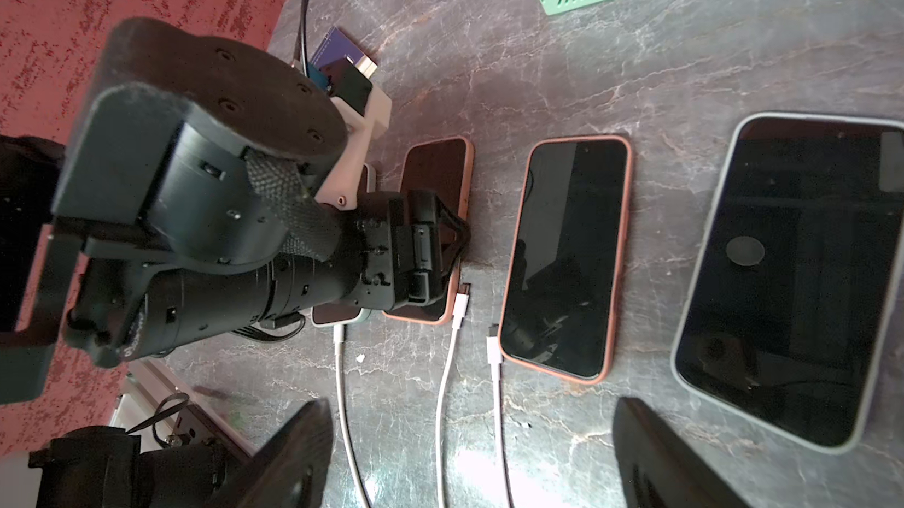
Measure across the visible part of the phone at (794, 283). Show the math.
True span ≈ 15.2 cm
Edges: (759, 423), (837, 116)
Span in the image = √((837 − 759)² + (423 − 116)²) = 317 px
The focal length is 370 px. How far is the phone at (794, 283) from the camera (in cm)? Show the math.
Depth = focal length × true span / span in the image = 370 × 15.2 / 317 = 17.7 cm
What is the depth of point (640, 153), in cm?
25.1
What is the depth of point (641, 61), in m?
0.27
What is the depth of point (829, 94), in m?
0.20
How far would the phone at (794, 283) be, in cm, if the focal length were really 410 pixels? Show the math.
Depth = focal length × true span / span in the image = 410 × 15.2 / 317 = 19.7 cm
